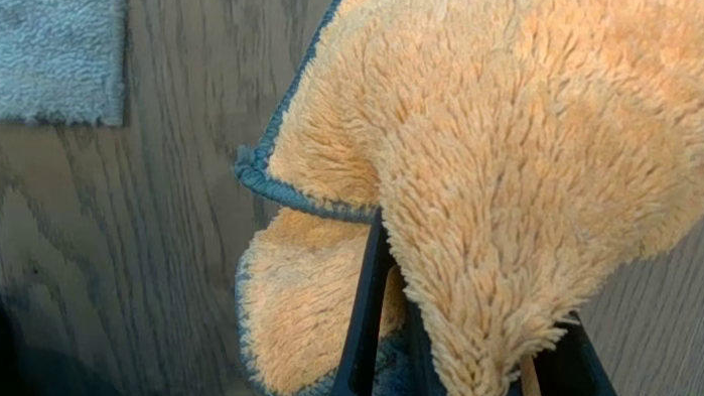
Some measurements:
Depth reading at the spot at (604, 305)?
44.7 centimeters
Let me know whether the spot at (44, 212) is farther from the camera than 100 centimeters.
no
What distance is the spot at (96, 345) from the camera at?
51.1 centimeters
